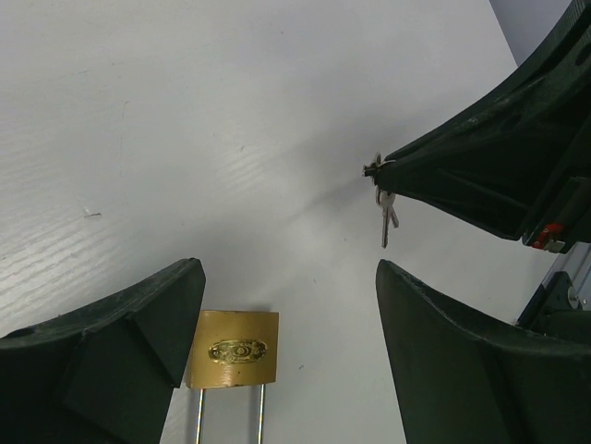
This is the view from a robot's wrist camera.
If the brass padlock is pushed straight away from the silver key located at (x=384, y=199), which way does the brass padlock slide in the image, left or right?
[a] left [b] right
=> [a] left
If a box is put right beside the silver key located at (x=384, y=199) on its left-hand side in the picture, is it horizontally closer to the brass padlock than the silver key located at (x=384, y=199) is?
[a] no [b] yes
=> [b] yes
